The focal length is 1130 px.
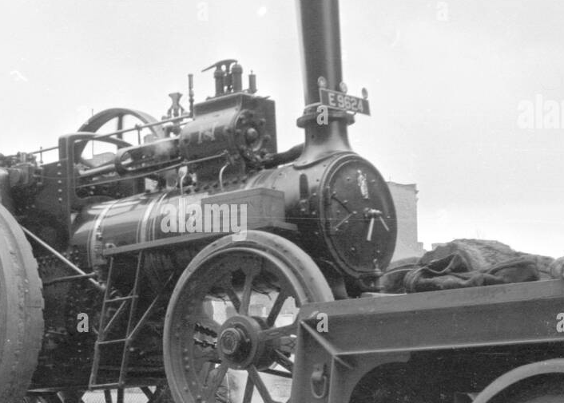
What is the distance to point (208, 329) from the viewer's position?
271 inches

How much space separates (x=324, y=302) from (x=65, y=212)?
3.30 metres

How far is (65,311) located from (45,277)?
1.27 ft

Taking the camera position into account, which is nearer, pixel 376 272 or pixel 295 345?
pixel 295 345

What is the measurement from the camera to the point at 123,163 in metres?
8.06

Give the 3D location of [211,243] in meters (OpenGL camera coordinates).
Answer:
(-0.43, -0.25, -6.78)

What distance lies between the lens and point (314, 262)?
6672mm

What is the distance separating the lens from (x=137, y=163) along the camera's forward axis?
799 centimetres

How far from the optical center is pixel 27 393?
28.4 feet

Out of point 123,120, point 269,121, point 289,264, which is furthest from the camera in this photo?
point 123,120

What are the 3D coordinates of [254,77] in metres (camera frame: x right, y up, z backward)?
(-0.18, 0.81, -7.43)

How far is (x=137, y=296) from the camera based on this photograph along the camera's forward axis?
769cm

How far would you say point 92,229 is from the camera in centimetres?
810

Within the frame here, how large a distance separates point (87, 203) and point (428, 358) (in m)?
3.87

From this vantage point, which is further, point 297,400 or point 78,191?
point 78,191

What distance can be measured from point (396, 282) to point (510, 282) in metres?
0.85

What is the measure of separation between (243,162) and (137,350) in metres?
1.66

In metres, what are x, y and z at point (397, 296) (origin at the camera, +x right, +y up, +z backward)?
(0.54, -0.45, -5.33)

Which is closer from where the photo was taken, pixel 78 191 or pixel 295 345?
pixel 295 345

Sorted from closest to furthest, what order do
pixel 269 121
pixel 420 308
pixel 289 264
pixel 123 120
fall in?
pixel 420 308 → pixel 289 264 → pixel 269 121 → pixel 123 120

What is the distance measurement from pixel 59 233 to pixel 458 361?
13.1 ft

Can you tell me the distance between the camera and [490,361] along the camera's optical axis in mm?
5343

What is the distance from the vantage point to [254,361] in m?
6.24
